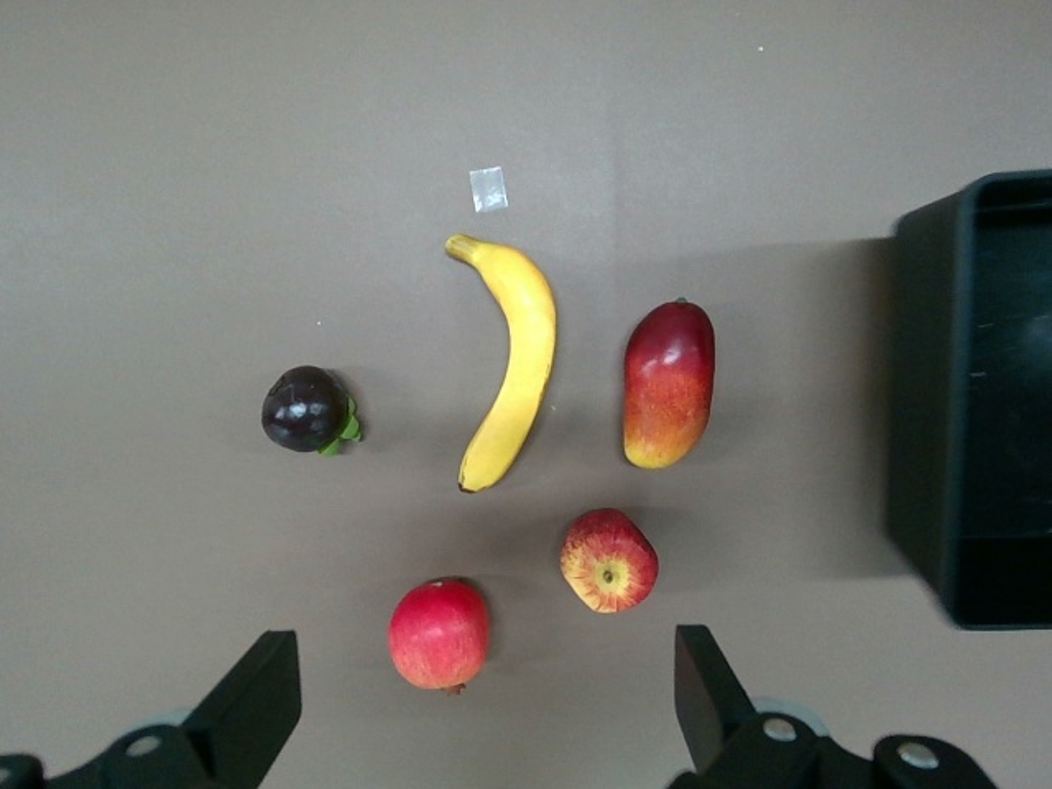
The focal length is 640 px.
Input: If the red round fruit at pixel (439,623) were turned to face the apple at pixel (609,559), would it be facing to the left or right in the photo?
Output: right
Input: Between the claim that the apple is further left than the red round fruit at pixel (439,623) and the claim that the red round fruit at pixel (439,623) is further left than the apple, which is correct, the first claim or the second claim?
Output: the second claim
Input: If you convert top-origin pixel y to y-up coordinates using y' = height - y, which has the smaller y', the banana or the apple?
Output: the apple
